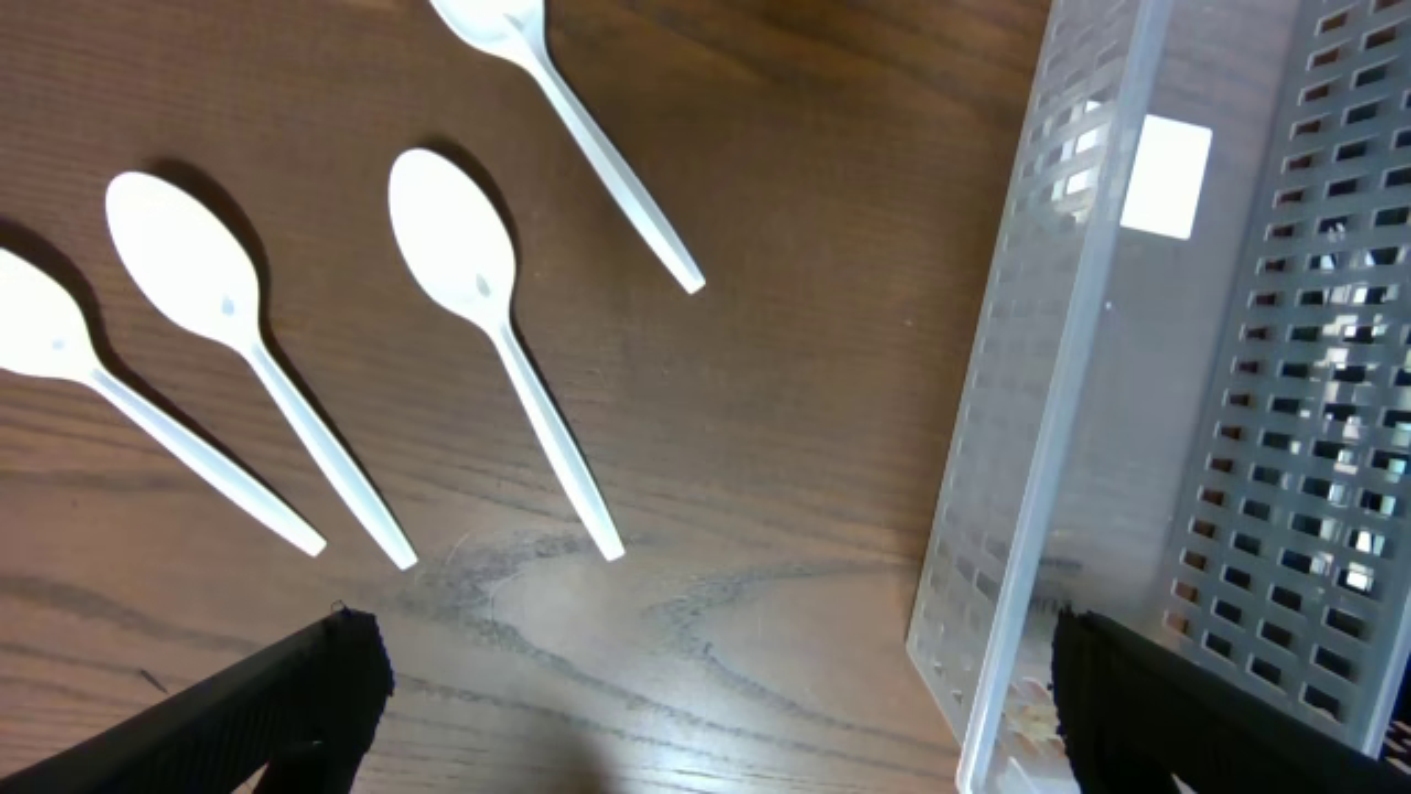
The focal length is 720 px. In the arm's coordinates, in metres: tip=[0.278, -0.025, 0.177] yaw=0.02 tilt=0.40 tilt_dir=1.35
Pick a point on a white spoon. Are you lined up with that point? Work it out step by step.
White spoon: pixel (47, 349)
Where the gripper would land: (660, 448)
Error right in the image ≈ -0.218 m
Error up in the image ≈ 0.037 m
Image right, in the arm's axes = (cos(yaw), sin(yaw)) = (cos(0.02), sin(0.02)) = (1.000, 0.020)
Image up, in the arm's axes = (-sin(yaw), cos(yaw)) = (-0.020, 1.000)
Move = error right × image right + error up × image up = -0.218 × (1.000, 0.020) + 0.037 × (-0.020, 1.000) = (-0.219, 0.033) m
New position = tip + move = (0.278, -0.025) + (-0.219, 0.033) = (0.059, 0.008) m
Length of the move = √((-0.219)² + 0.033²) = 0.221 m
Lined up (within 0.02 m)? 0.221 ≥ 0.02, so no
